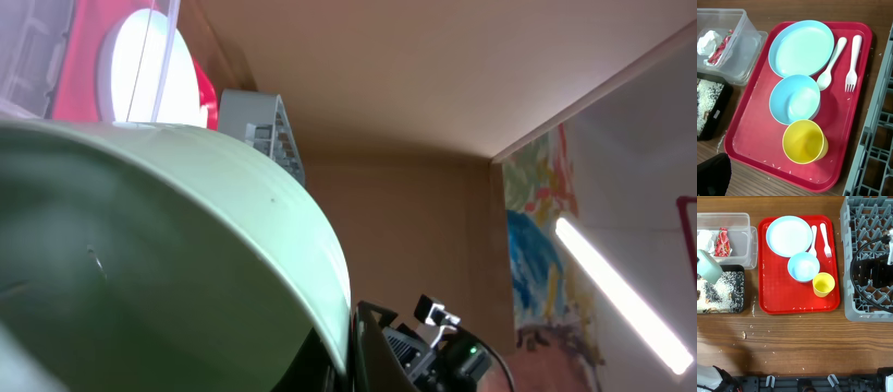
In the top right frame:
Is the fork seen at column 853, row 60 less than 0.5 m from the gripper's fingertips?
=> Yes.
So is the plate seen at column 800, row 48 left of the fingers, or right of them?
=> left
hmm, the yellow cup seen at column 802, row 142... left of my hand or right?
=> left
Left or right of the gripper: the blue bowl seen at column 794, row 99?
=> left
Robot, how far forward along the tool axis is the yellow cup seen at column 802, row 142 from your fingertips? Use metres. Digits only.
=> 0.217
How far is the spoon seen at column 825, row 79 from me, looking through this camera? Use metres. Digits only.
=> 0.422
